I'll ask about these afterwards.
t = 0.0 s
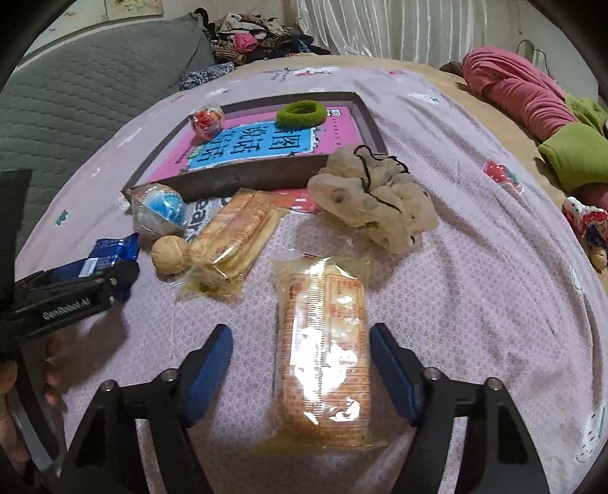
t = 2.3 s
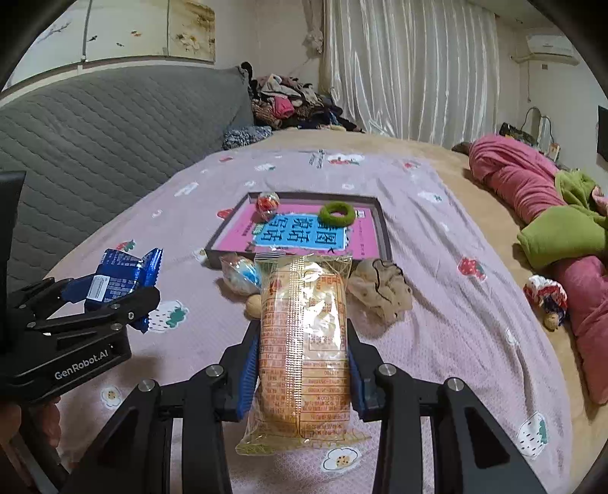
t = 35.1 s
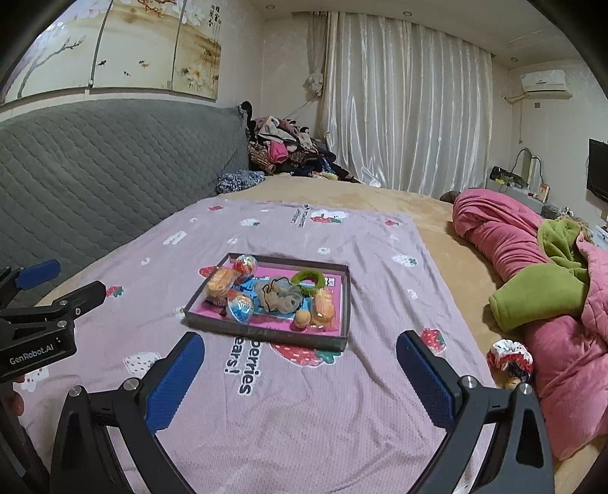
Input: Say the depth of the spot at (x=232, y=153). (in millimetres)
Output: Estimated at 1447 mm.
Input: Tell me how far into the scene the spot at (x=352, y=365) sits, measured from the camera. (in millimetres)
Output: Close to 346 mm.
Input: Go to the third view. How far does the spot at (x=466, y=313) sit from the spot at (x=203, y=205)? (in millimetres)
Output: Close to 1059 mm.
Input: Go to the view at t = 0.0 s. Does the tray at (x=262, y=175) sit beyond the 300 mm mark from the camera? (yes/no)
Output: no
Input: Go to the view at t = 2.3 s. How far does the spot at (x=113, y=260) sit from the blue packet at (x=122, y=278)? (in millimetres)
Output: My estimate is 22 mm.
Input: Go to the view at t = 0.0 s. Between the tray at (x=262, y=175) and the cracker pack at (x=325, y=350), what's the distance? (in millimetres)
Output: The distance is about 169 mm.
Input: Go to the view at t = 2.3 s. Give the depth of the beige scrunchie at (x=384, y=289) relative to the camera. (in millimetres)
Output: Roughly 263 mm from the viewpoint.
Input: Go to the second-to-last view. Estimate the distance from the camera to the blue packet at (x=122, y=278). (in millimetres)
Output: Somewhere near 140 mm.
